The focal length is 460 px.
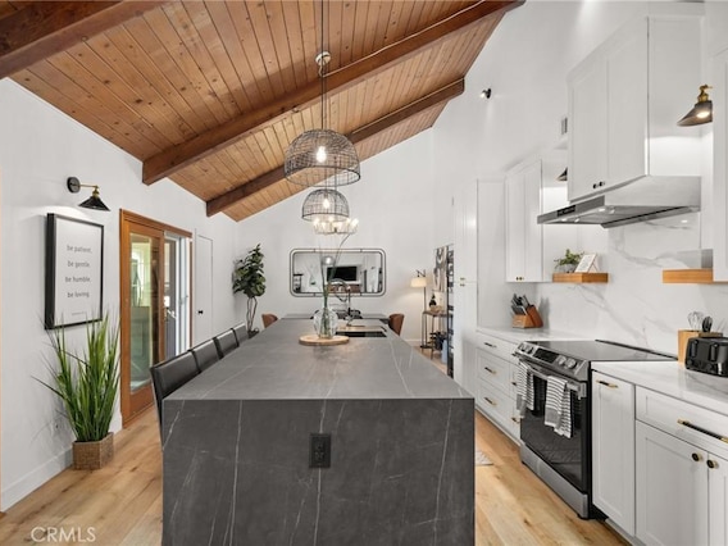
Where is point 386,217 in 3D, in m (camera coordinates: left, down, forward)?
(-0.42, -1.06, 8.89)

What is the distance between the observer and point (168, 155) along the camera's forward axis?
4.27m

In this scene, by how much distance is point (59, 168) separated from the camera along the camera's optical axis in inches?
120

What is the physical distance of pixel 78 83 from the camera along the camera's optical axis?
112 inches

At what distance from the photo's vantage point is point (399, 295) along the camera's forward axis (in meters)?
8.90

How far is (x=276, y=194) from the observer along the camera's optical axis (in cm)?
793

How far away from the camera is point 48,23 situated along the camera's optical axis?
217cm

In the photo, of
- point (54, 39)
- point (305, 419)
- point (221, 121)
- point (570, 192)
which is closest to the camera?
point (305, 419)

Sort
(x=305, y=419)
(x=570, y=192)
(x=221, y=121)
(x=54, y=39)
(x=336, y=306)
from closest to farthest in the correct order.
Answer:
(x=305, y=419), (x=54, y=39), (x=570, y=192), (x=221, y=121), (x=336, y=306)

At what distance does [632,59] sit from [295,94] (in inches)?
107

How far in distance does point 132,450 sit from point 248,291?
4899mm

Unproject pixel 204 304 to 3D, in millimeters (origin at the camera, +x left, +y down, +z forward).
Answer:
(2286, 449, 6579)

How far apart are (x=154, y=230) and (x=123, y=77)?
2.01 meters

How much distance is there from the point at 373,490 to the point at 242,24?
9.37 feet

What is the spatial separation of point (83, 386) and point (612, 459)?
320 centimetres

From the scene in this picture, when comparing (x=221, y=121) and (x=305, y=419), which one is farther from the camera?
(x=221, y=121)

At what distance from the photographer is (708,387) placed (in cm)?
193

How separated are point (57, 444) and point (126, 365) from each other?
104 cm

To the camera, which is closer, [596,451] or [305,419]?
[305,419]

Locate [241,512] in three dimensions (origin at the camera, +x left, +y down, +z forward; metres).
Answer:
(0.43, 0.84, 1.62)

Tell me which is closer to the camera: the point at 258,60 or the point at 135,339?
the point at 258,60

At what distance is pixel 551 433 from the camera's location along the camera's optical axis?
114 inches

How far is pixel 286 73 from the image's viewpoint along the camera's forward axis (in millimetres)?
3886
